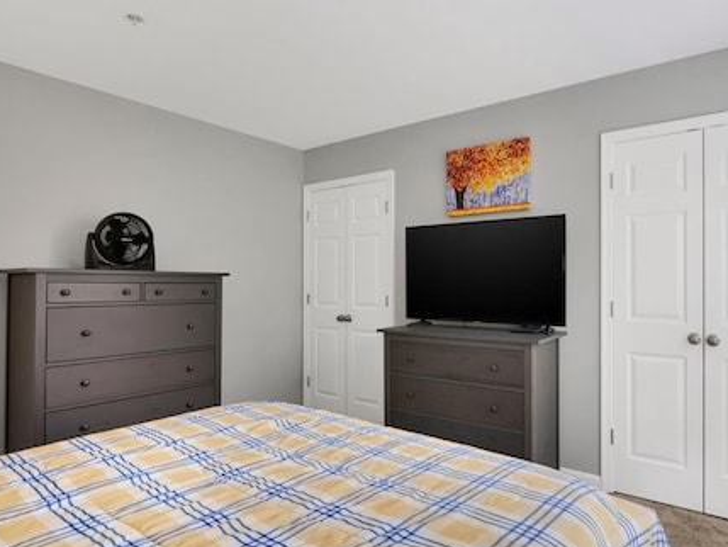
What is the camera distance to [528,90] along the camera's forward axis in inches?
122

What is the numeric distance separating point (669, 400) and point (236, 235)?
3250 mm

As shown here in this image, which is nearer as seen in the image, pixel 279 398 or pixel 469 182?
pixel 469 182

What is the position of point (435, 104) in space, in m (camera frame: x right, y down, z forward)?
(0.50, -1.15, 3.40)

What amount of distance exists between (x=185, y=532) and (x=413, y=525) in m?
0.50

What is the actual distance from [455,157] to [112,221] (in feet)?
7.32

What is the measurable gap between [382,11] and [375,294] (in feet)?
7.13

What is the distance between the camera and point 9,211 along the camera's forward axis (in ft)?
9.95

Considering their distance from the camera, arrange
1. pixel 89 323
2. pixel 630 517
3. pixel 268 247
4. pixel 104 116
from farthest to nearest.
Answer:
pixel 268 247 → pixel 104 116 → pixel 89 323 → pixel 630 517

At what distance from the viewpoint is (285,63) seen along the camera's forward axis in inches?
114

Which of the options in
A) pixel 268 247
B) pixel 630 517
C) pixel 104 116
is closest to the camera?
pixel 630 517

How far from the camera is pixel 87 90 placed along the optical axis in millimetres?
3336

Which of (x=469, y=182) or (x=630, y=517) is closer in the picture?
(x=630, y=517)

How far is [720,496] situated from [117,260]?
3619 millimetres

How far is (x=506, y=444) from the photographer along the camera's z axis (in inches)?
106

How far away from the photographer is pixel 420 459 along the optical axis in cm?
152

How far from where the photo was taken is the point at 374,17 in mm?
2356

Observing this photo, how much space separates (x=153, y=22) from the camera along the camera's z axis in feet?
8.21

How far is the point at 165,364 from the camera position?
122 inches

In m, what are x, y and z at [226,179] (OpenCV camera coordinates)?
(-1.05, -0.73, 4.05)

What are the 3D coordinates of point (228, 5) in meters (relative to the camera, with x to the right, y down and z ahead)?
(-0.59, -1.18, 2.32)

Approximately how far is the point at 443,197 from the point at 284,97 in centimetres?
127

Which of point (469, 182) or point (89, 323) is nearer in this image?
point (89, 323)
